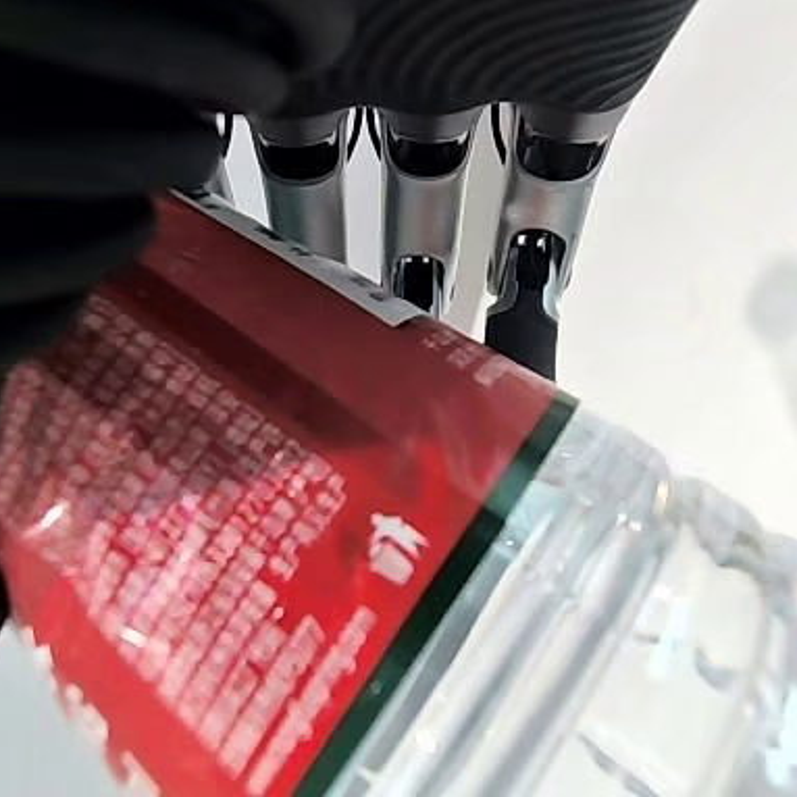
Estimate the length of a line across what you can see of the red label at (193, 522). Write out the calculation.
Actual size: about 5.5 cm
Endpoints: (73, 704), (342, 298)
Size in the image = sqrt((342 - 73)^2 + (704 - 298)^2) = 487 px
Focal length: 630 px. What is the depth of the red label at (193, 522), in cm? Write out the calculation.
Depth = focal length * actual size / size in the image = 630 * 5.5 / 487 = 7.1 cm
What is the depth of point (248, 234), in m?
0.09
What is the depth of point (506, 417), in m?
0.07
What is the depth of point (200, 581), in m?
0.06
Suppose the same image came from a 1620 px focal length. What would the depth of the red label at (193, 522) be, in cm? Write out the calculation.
Depth = focal length * actual size / size in the image = 1620 * 5.5 / 487 = 18.3 cm
